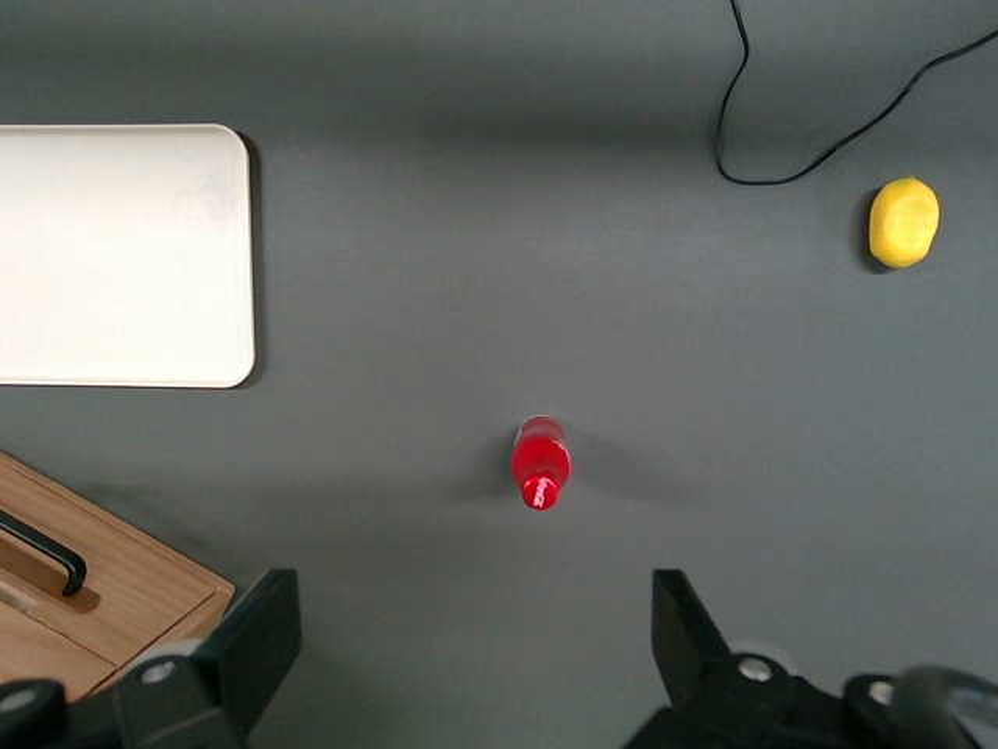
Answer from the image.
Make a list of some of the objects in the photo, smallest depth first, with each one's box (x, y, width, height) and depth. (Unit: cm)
- red bottle: [510, 415, 61, 95]; 48.2 cm
- yellow lemon: [869, 176, 70, 92]; 55.5 cm
- wooden drawer cabinet: [0, 454, 234, 245]; 57.5 cm
- white tray: [0, 125, 254, 262]; 62.9 cm

